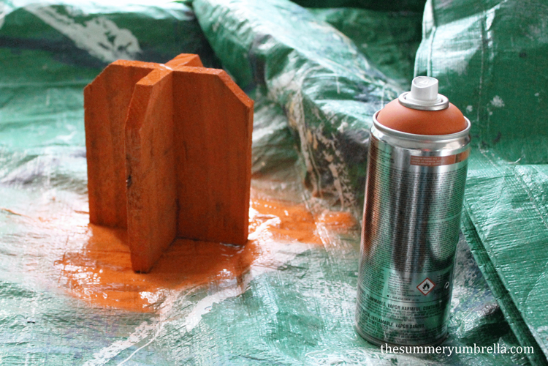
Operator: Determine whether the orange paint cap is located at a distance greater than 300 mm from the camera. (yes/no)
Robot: Yes
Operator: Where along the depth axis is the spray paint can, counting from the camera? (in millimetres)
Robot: 583
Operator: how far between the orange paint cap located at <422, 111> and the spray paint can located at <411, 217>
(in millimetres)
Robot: 74
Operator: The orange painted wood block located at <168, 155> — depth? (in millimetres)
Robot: 751
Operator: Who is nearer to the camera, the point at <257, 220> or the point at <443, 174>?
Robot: point at <443, 174>
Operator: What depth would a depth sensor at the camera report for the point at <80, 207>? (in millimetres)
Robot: 838
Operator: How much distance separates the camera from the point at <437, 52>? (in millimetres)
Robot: 811
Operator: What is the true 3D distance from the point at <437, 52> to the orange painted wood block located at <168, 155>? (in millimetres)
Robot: 277
